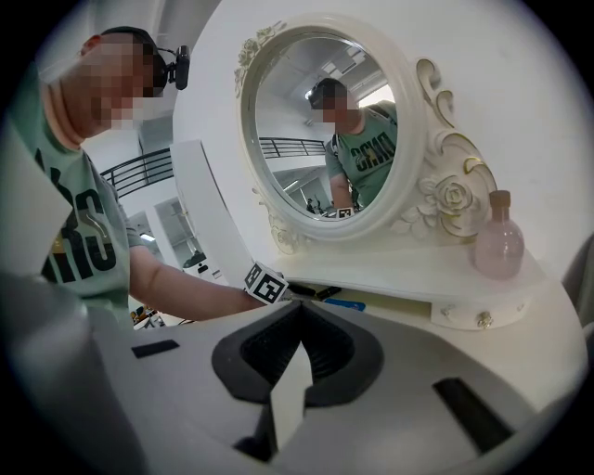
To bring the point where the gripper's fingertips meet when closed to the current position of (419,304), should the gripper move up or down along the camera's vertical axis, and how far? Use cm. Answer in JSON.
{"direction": "down", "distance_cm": 9.1}

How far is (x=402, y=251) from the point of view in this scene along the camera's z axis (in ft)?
0.870

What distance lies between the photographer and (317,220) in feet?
1.385

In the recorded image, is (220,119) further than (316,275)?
Yes

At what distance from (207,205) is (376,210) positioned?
1.073 meters

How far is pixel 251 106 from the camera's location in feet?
1.295

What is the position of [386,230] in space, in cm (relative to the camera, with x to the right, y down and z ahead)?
(19.0, -0.6, 27.5)

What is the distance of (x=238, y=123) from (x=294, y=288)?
609mm

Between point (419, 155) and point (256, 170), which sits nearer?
point (419, 155)

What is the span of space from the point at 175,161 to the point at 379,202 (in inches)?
51.16

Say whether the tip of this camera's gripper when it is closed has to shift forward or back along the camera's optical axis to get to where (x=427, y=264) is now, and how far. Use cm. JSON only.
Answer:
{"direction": "forward", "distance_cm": 8.8}

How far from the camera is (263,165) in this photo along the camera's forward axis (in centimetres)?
48.6

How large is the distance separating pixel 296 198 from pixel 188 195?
0.883 m

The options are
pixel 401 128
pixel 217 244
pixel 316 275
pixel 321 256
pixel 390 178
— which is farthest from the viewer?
pixel 217 244

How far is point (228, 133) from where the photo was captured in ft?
1.817

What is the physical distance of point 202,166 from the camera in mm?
915

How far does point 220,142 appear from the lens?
2.160 ft

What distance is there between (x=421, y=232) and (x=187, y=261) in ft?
8.583

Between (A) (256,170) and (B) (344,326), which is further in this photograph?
(A) (256,170)

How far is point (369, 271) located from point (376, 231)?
91mm

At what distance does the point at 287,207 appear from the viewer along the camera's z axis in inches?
18.84

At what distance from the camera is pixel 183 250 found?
3.698 meters

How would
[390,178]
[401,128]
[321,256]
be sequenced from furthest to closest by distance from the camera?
1. [321,256]
2. [390,178]
3. [401,128]

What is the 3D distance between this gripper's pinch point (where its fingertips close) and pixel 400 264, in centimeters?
24.4

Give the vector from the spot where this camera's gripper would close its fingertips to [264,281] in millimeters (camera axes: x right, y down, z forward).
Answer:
(-67, 48, 175)

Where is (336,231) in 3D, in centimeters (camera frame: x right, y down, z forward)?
(9.6, -0.5, 35.2)

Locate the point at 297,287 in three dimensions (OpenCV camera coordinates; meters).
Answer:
(-0.005, 0.152, 0.381)
